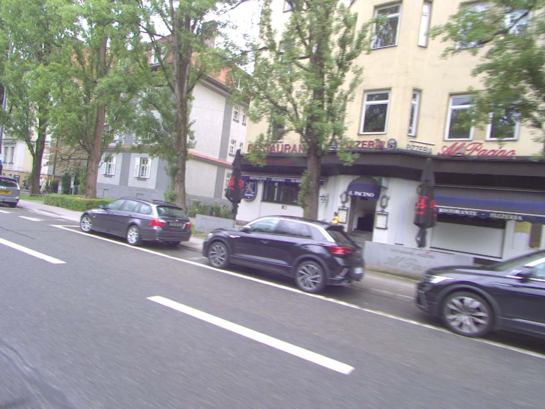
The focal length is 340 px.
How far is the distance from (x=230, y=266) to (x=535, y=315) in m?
6.41

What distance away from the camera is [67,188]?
123 feet

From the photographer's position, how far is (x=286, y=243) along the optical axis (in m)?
7.50

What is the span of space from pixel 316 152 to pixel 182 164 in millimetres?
7554

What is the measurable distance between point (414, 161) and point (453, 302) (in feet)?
35.9

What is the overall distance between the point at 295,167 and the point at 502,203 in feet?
35.6

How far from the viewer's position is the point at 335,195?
18.4 meters

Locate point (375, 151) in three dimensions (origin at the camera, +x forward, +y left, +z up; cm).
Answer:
(1572, -482, 235)

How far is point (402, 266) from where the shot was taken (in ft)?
33.1

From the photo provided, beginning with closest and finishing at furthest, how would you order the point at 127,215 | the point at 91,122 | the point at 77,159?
the point at 127,215 < the point at 91,122 < the point at 77,159

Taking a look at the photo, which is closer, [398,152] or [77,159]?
[398,152]

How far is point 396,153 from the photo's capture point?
15.3 m

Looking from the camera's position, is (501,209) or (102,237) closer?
(102,237)

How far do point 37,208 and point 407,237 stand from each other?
65.4 ft

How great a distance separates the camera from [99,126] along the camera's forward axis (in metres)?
22.3

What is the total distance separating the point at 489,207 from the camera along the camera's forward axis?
44.7ft

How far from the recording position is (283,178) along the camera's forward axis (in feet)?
70.1

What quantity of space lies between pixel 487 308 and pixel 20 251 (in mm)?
9101

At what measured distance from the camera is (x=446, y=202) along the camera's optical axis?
14488 millimetres

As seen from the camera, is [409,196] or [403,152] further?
[409,196]

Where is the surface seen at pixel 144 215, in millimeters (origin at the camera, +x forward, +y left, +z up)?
(10272, 3913, -317)

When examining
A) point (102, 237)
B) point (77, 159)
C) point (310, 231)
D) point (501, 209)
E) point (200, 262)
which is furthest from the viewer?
point (77, 159)

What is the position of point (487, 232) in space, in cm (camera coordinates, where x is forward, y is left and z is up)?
(1538, -987, -127)
